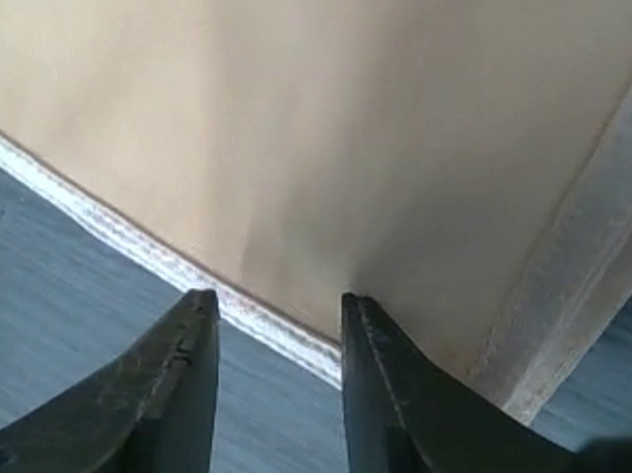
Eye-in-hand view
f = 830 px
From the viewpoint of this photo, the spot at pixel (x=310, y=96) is 13.6cm away.
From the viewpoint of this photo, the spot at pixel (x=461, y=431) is 8.5cm away.
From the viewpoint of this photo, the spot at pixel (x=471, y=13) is 11.4cm away.
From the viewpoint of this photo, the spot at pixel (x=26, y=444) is 7.9cm away.
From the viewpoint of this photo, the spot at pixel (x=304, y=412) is 18.0cm away.
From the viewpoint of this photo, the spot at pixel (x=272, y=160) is 14.8cm away.
